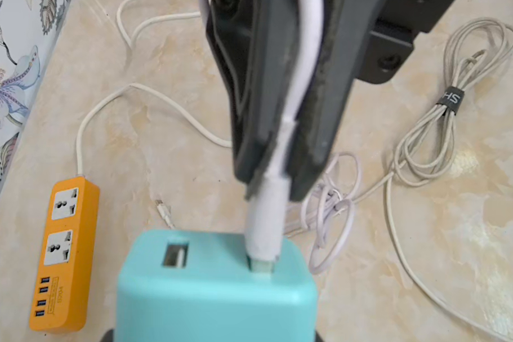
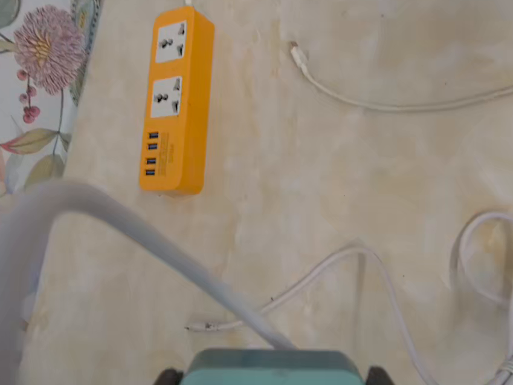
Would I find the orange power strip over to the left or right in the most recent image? left
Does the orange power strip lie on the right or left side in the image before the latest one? left
